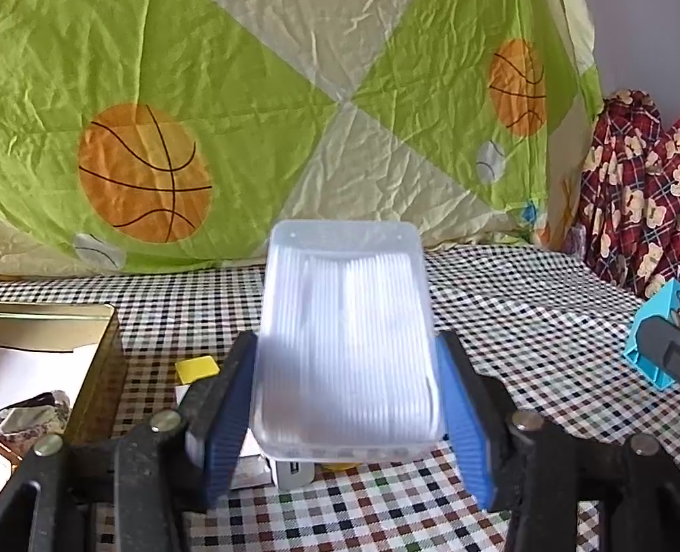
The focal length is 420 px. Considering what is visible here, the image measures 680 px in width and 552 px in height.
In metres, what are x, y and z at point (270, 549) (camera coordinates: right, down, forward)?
(-0.033, 0.133, 0.165)

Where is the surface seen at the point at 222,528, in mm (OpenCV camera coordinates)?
(-59, 129, 174)

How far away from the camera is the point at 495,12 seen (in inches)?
19.56

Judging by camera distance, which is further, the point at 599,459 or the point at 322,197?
the point at 322,197

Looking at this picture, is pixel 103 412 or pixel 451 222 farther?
pixel 451 222

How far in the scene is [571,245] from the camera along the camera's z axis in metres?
0.724

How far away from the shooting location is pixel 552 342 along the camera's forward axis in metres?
0.356

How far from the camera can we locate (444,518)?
0.608 feet

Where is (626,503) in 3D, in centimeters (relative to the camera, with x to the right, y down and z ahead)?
(5.1, 4.3, 5.3)

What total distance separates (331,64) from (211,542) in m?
0.474

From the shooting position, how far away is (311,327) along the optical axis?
120mm

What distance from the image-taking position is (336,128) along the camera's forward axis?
472 mm

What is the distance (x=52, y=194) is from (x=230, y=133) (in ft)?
0.712

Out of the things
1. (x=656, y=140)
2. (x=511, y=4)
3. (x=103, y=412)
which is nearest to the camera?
(x=103, y=412)

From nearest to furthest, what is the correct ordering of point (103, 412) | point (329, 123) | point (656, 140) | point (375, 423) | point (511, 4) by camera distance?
point (375, 423) < point (103, 412) < point (329, 123) < point (511, 4) < point (656, 140)

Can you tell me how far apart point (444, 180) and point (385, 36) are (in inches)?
8.50

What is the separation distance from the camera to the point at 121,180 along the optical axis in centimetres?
39.3

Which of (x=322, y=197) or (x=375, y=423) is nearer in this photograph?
(x=375, y=423)

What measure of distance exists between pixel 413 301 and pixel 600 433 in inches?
8.59

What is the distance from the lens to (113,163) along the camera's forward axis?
15.10 inches

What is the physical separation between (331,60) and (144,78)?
0.218 metres

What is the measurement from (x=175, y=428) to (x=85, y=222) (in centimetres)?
41.9

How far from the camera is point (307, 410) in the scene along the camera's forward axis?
106 millimetres
